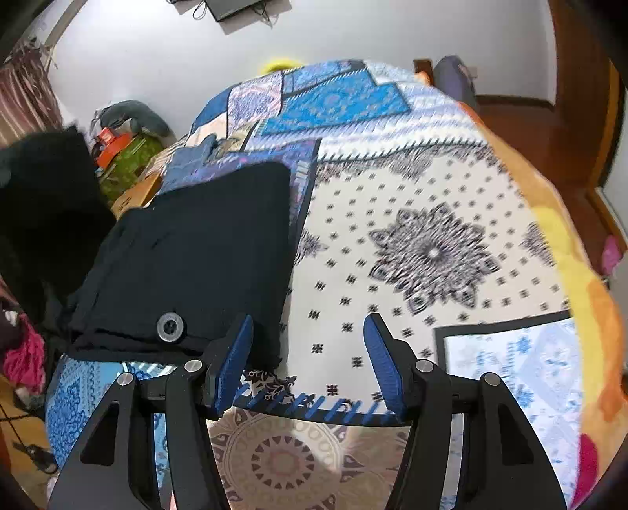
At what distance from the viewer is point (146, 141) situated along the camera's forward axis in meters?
1.291

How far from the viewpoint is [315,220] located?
0.704 ft

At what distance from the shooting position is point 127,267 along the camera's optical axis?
184 mm

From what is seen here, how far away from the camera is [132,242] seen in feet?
0.695

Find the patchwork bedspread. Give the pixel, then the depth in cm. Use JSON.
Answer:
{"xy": [431, 251], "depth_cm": 17.1}

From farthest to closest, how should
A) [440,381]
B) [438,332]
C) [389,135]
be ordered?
[389,135] → [438,332] → [440,381]

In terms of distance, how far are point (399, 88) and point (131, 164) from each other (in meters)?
1.582

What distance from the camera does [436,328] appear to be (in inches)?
5.20

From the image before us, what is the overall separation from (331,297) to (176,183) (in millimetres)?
506

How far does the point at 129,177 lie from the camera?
3.909ft

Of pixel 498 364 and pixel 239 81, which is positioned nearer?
pixel 498 364

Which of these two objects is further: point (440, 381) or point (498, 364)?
point (498, 364)

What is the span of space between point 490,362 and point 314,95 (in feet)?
1.822

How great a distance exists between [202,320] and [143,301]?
6.2cm

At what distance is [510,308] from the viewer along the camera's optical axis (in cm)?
12.1

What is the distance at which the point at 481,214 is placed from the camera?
0.565ft

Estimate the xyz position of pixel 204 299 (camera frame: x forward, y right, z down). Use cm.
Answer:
(14.4, -6.6, 2.5)

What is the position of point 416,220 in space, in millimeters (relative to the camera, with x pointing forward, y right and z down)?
(193, 95, -34)
